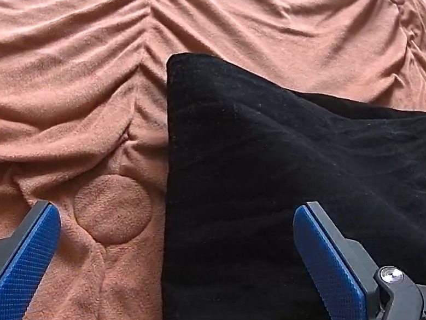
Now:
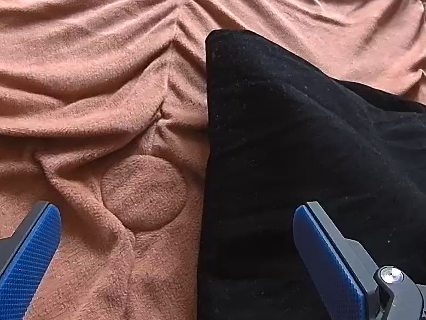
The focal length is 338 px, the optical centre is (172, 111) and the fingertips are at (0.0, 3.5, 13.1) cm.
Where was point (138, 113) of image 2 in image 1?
[104, 137]
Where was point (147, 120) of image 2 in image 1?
[114, 142]
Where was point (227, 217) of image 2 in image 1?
[184, 229]
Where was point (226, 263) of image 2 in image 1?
[185, 271]
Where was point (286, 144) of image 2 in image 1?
[240, 159]
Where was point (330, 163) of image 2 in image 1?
[280, 176]
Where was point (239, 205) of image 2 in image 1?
[198, 218]
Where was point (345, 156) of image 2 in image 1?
[295, 170]
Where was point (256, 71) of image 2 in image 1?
[209, 93]
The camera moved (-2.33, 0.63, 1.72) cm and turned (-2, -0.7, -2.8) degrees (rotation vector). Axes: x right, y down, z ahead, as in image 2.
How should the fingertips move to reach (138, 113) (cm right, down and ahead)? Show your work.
Same point in image 1: (104, 137)
Lens distortion: small
Without the rotation = (104, 137) rotated by (2, 0.7, 2.8) degrees = (108, 122)
Disparity in x = 108 - 138 = -30 px
Pixels from centre = 108 - 172 = -64 px
Depth = (focal length · move right - pixels from centre · move ahead) / disparity = (338 · (-2.33) - (-64) · 1.72) / (-30) = (-787.54 - (-110.08)) / (-30) = -677.46 / (-30) = 22.6 cm
Right of the camera = (x - centre x) · depth / focal length = (138 - 172) · 22.6 / 338 = -2.3 cm
Down from the camera = (y - centre y) · depth / focal length = (113 - 111) · 22.6 / 338 = 0.1 cm
Offset = (right, down, depth) - fingertips = (-2.3, 0.1, 22.6) - (0.0, 3.5, 13.1) = (-2.3, -3.4, 9.5) cm
Would the fingertips close on that exact spot? no
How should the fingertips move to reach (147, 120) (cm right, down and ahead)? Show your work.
Same point in image 1: (114, 142)
Lens distortion: small
Without the rotation = (114, 142) rotated by (2, 0.7, 2.8) degrees = (117, 127)
Disparity in x = 117 - 147 = -30 px
Pixels from centre = 117 - 172 = -55 px
Depth = (focal length · move right - pixels from centre · move ahead) / disparity = (338 · (-2.33) - (-55) · 1.72) / (-30) = (-787.54 - (-94.6)) / (-30) = -692.94 / (-30) = 23.1 cm
Right of the camera = (x - centre x) · depth / focal length = (147 - 172) · 23.1 / 338 = -1.7 cm
Down from the camera = (y - centre y) · depth / focal length = (120 - 111) · 23.1 / 338 = 0.6 cm
Offset = (right, down, depth) - fingertips = (-1.7, 0.6, 23.1) - (0.0, 3.5, 13.1) = (-1.7, -2.9, 10.0) cm
Would the fingertips close on that exact spot? no
